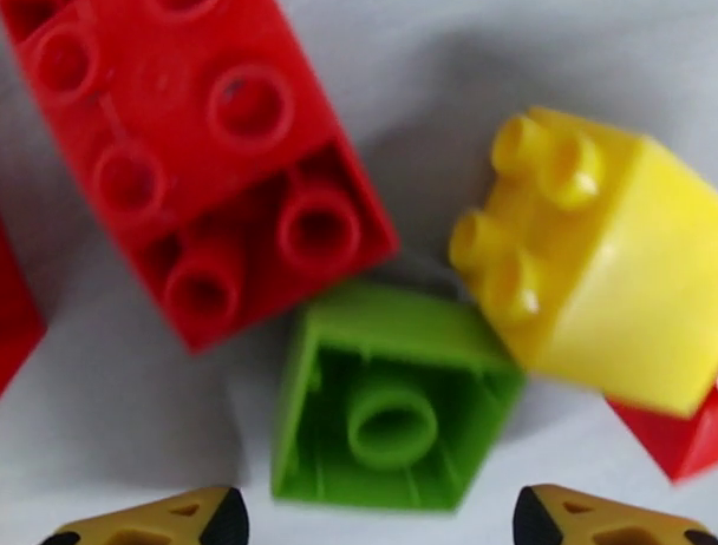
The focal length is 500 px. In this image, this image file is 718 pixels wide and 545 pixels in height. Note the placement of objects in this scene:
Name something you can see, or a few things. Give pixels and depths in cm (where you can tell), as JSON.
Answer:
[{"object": "yellow brick", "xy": [609, 262], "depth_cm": 5.1}, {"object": "upside-down green brick", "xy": [389, 415]}, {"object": "red brick", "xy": [196, 132], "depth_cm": 5.0}]

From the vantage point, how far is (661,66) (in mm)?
74

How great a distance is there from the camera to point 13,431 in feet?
0.276

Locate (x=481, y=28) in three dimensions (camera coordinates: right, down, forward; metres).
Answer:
(0.019, -0.038, 0.068)

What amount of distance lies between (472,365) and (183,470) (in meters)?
0.067

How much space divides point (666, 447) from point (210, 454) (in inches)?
3.57

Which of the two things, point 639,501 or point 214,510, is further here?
point 639,501

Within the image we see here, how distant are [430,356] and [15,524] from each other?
125mm

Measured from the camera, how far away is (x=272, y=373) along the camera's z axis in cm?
8.6

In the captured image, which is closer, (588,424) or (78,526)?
(78,526)

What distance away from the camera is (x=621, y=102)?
0.076 metres

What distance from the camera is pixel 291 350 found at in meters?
0.079

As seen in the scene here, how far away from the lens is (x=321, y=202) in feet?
0.180

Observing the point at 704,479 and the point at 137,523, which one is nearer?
the point at 137,523

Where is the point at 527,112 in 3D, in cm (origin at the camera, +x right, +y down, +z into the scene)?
(2.7, -2.6, 7.4)

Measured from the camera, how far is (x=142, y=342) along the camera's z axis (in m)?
0.081

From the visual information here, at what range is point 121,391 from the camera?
0.275 ft

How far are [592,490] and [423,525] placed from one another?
5.0 cm
